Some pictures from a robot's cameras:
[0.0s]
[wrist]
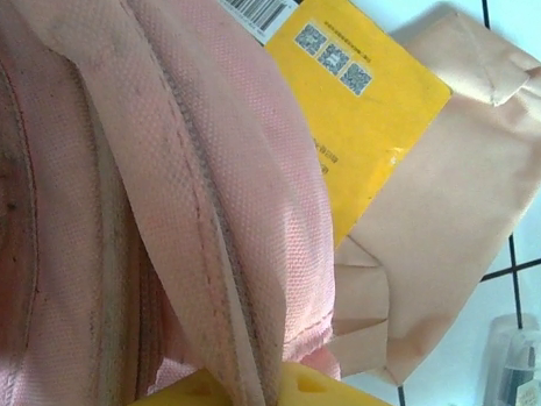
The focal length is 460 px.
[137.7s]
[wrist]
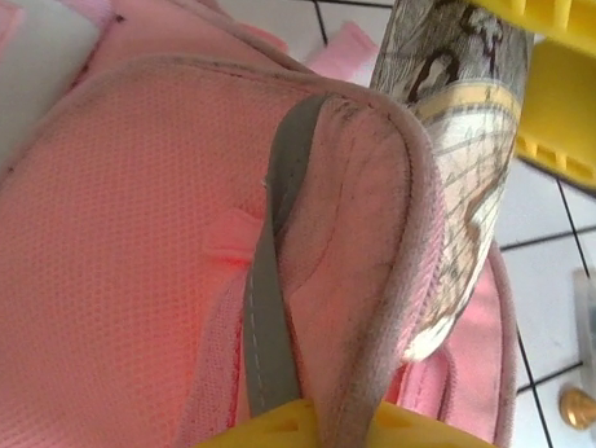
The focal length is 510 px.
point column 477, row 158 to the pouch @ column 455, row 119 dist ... 0.011 m
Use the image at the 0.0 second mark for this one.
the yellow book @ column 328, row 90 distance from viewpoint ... 0.236 m
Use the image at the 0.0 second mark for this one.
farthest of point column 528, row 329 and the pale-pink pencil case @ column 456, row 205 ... point column 528, row 329
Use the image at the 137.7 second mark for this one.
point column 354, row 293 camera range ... 0.084 m
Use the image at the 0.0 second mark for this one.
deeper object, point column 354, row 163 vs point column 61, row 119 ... point column 354, row 163
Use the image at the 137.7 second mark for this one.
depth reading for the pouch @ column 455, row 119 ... 0.113 m
